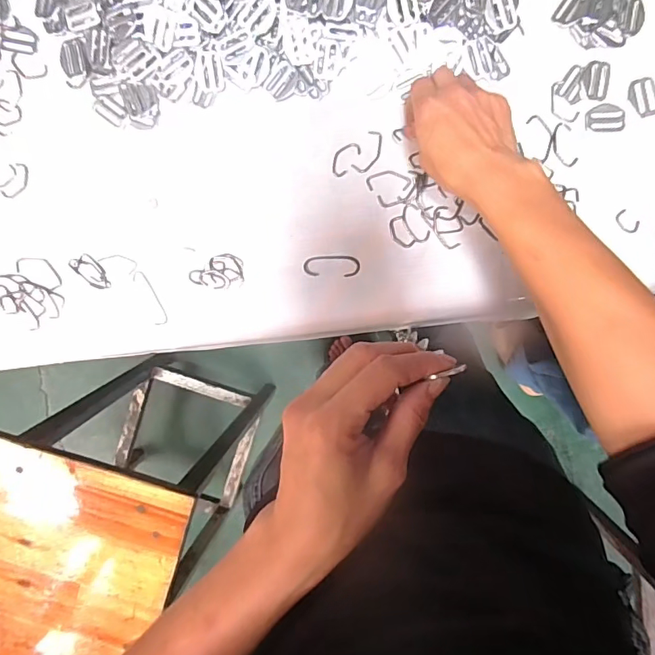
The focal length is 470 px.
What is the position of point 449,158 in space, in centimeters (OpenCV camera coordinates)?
(8.8, -12.1, 33.1)

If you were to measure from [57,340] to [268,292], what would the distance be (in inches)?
7.84

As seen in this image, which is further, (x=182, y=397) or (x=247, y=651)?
(x=182, y=397)

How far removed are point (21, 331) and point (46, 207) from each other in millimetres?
115

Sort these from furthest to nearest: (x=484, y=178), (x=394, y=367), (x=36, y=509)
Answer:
(x=36, y=509) → (x=484, y=178) → (x=394, y=367)

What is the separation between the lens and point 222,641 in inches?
9.78

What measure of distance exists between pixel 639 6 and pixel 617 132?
0.346ft

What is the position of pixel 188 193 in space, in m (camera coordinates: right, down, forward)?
(-0.124, -0.122, 0.428)

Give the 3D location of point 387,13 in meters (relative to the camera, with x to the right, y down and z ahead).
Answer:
(0.051, -0.265, 0.388)

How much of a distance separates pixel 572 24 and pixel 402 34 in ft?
0.483

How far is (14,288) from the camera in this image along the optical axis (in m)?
0.440

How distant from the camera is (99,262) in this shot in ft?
1.425

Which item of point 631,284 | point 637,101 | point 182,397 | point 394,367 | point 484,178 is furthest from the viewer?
point 182,397

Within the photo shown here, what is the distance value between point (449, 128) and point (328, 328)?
198mm

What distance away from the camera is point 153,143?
0.424 metres

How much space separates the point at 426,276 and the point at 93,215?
1.001 feet

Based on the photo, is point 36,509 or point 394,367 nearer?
point 394,367

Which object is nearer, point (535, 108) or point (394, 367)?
point (394, 367)

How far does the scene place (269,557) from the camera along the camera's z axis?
248mm

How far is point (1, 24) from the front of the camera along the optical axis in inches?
16.41

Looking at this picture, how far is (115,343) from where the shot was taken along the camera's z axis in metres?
0.437

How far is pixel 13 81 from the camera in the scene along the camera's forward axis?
0.426 meters

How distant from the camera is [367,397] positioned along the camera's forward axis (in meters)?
0.226
